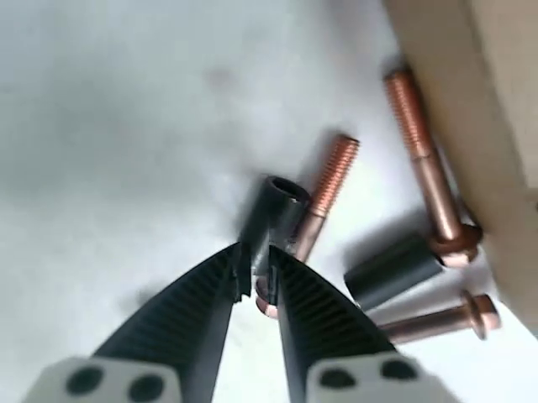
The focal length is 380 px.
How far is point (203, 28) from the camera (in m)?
0.117
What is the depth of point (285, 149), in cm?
13.3
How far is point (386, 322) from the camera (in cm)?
16.3
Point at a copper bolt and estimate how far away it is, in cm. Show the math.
Location: (455, 241)
Edge pixels: (385, 78), (466, 263)
Size in the image = √((466 - 385)² + (263 - 78)²) = 202 px
True size ≈ 7.1 cm
Depth = focal length · true size / size in the image = 380 · 7.1 / 202 = 13.4 cm
